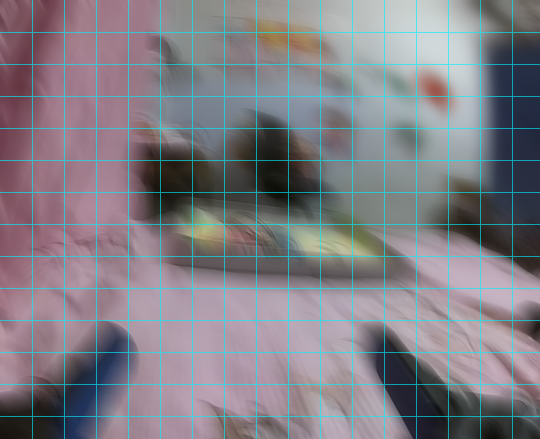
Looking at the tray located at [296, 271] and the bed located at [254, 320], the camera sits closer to the bed.
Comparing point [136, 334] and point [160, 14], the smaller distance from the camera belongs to point [136, 334].
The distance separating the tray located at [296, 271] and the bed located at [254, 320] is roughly 135 millimeters.
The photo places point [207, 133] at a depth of 2184 millimeters.
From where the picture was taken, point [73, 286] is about 479 millimeters away.
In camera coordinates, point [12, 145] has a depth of 355 millimeters.
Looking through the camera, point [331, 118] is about 2299 millimeters away.
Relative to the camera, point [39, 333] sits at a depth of 273 millimeters.
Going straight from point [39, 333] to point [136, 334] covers 233 millimeters.
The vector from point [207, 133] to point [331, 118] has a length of 1032 millimeters.
